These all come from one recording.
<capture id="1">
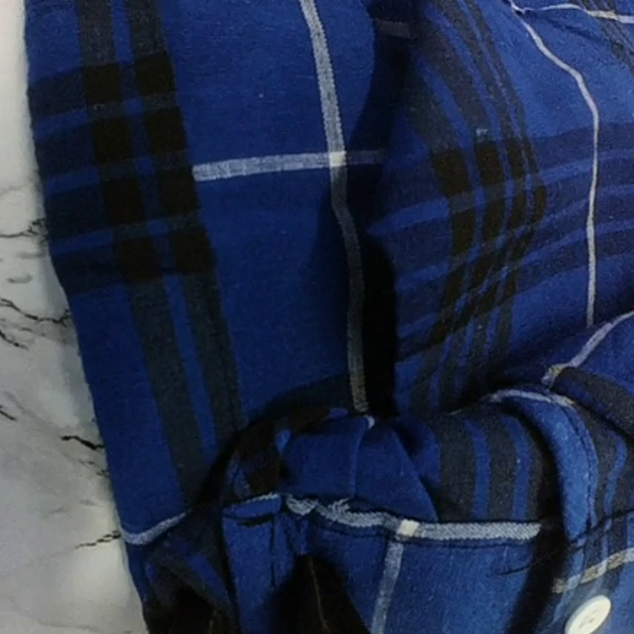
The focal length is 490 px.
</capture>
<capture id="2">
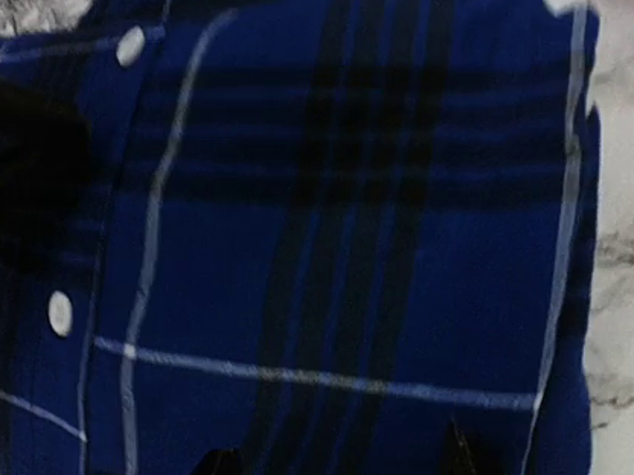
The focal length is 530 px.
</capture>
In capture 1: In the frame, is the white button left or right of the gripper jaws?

Right.

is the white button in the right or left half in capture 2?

Left.

